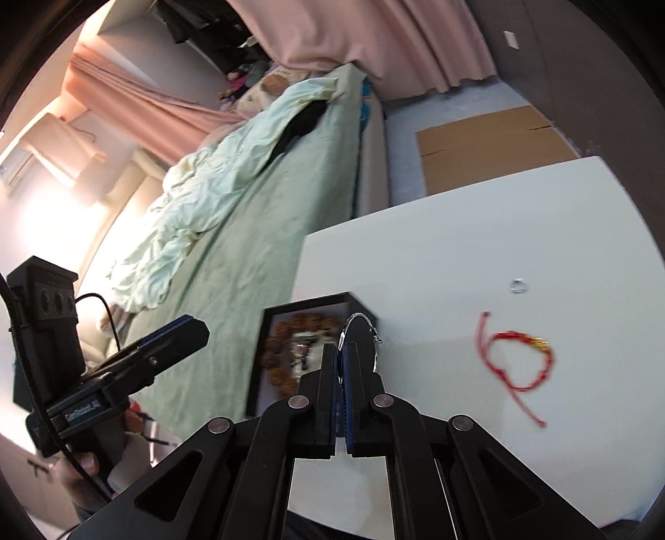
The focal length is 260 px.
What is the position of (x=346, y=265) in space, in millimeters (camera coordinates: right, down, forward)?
(13, -25, 305)

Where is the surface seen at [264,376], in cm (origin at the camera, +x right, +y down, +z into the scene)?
(-6.9, 8.7, 23.0)

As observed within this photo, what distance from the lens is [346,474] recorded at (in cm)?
18.2

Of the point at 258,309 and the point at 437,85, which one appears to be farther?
the point at 437,85

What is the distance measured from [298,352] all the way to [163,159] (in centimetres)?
243.8

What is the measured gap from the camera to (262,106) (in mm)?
1401

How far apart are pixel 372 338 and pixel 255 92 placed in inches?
73.13

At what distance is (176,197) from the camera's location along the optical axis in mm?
1042

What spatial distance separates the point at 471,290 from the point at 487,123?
1155mm

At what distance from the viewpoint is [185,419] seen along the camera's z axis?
35.5 cm

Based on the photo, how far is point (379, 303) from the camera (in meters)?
0.254

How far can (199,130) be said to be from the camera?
1.516 meters

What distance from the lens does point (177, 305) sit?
0.571 metres

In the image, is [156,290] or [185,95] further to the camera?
[185,95]

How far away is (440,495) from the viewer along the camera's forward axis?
0.039 m

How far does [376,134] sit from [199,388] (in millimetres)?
1049

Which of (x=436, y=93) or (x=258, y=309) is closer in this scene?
(x=258, y=309)

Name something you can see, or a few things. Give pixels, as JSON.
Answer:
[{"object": "red cord bracelet", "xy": [518, 362]}, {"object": "thin round bangle", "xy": [360, 328]}, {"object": "small silver ring", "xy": [518, 285]}]
